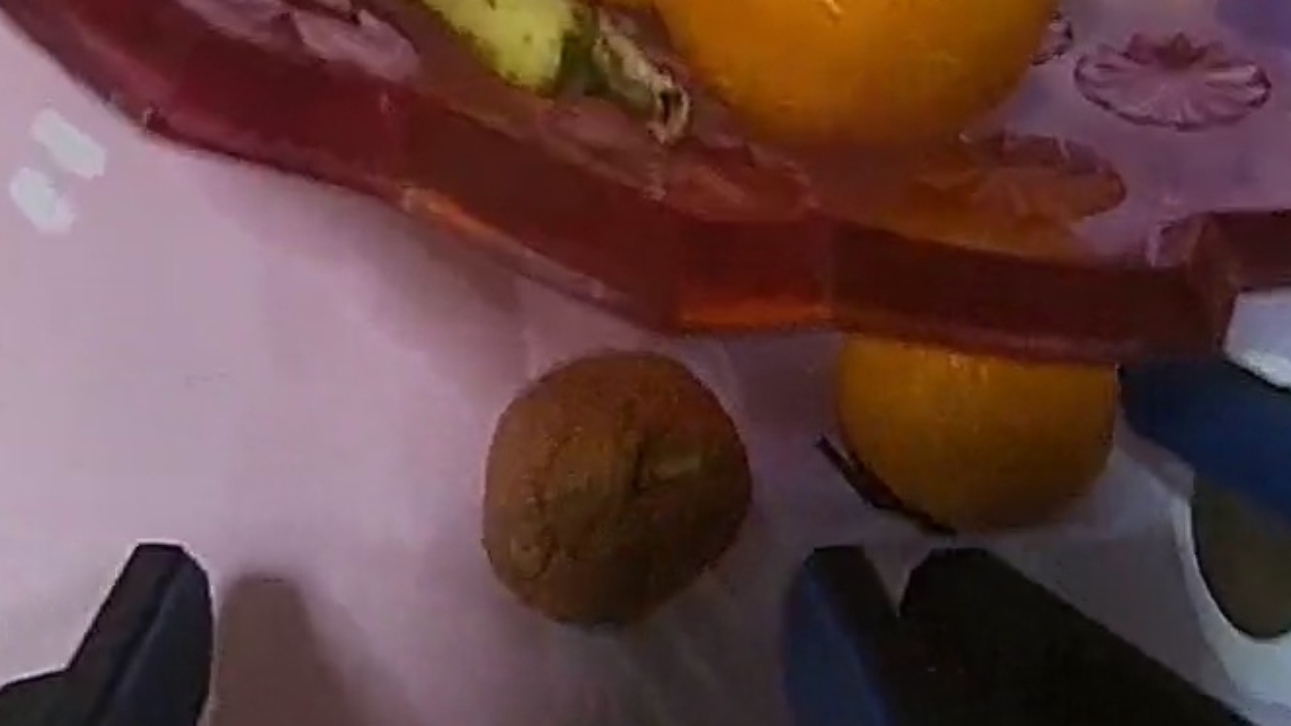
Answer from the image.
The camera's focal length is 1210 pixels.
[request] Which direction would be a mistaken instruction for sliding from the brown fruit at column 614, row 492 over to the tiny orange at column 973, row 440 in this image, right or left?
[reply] left
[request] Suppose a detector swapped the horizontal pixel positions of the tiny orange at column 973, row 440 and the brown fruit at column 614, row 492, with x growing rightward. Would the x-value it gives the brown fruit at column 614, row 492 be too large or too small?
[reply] too large
